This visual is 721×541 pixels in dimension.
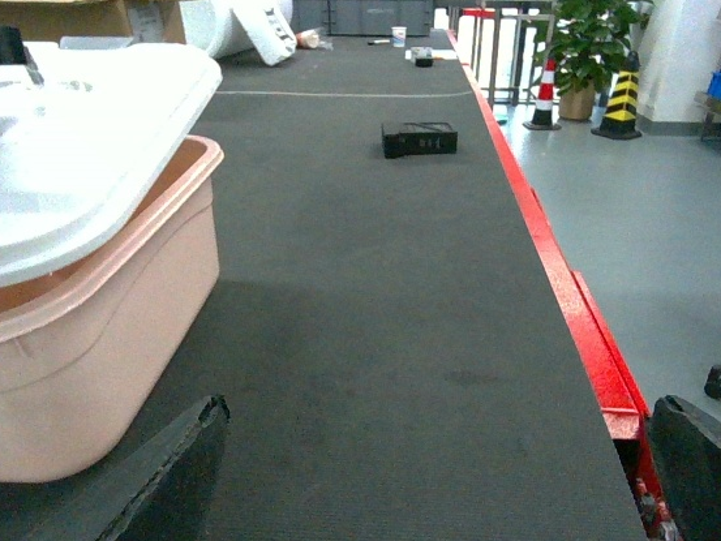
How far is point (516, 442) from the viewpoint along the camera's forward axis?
1.176 ft

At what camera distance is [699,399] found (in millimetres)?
1424

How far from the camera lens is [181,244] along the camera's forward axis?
43.5 cm

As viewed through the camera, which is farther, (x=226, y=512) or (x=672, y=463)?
(x=226, y=512)

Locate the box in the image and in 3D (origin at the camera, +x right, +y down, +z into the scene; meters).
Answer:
[77, 348], at (-0.157, 0.044, 0.297)

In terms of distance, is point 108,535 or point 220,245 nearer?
point 108,535

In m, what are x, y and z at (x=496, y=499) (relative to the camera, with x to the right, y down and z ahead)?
(0.085, 0.145, 0.319)

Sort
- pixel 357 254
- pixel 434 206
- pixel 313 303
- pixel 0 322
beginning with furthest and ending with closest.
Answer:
pixel 434 206, pixel 357 254, pixel 313 303, pixel 0 322

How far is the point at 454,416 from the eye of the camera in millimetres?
382

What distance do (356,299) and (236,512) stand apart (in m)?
0.25

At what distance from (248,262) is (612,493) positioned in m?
0.43

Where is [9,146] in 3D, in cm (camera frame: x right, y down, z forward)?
(-17.9, -6.3, 27.9)

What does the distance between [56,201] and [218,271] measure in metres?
0.32

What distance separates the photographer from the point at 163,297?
406 mm

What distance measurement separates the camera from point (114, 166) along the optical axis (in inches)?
12.26

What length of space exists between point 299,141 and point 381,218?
40.9 centimetres

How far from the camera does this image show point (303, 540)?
303 millimetres

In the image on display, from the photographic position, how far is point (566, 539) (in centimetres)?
29.4
